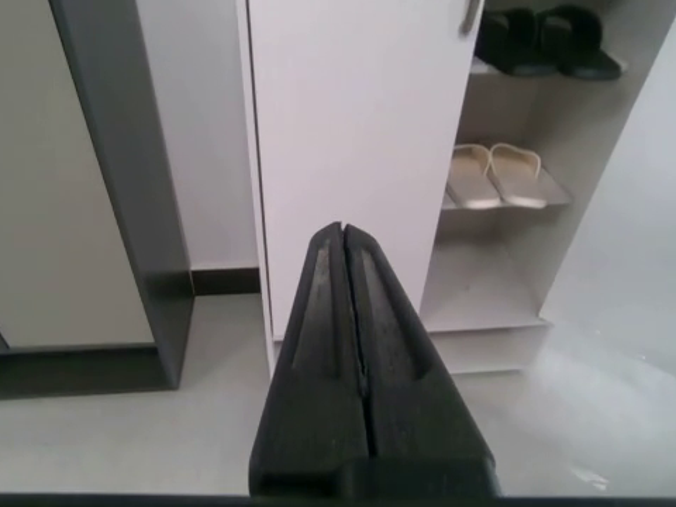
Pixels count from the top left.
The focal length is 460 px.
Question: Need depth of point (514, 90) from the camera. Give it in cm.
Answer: approximately 82.2 centimeters

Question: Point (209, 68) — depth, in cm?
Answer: approximately 72.9 centimeters

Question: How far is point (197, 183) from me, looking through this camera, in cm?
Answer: approximately 84.5 centimeters

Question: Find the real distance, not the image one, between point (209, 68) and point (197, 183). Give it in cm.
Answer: approximately 20.9 centimeters

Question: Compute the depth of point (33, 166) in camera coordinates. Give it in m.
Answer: approximately 0.517 meters

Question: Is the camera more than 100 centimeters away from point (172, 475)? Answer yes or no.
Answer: no

